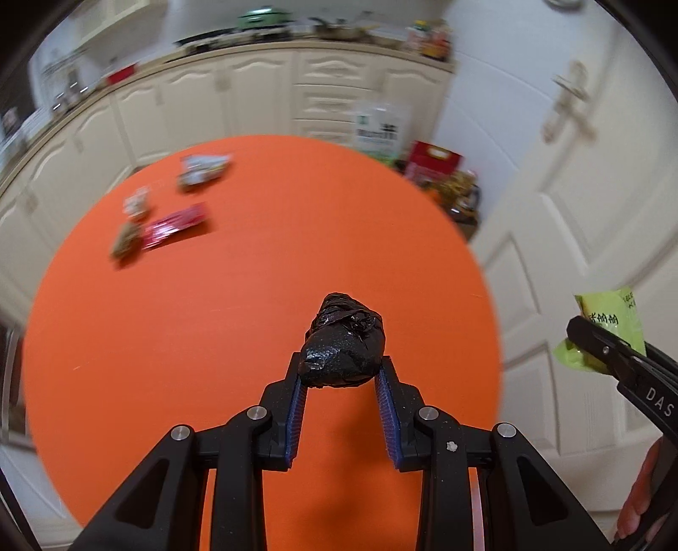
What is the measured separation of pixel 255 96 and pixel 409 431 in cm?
166.7

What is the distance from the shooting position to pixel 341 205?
0.35m

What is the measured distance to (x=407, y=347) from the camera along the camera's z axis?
25.7 centimetres

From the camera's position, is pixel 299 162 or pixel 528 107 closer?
pixel 299 162

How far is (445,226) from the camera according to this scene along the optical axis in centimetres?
35.5

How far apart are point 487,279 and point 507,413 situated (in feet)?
1.41

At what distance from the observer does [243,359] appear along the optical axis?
232 millimetres

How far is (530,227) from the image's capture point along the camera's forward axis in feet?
1.86

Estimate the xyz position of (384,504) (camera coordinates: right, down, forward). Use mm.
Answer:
(38, 178, 181)

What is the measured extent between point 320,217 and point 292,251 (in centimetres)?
6.5

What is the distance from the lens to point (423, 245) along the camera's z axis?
0.33 m

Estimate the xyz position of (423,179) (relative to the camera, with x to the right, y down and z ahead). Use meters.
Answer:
(0.403, -0.577, 1.175)

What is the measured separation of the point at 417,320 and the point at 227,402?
0.20 m

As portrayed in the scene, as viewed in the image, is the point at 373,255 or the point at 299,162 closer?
the point at 373,255

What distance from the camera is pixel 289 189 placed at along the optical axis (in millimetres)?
353

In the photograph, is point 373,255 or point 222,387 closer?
point 222,387

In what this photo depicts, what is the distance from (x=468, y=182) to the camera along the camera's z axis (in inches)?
39.42

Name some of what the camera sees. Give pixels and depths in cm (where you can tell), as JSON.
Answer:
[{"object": "round orange table", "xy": [263, 322], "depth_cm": 25.3}, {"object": "crumpled black plastic wad", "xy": [343, 346], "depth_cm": 11.0}, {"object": "green packet", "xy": [610, 312]}]
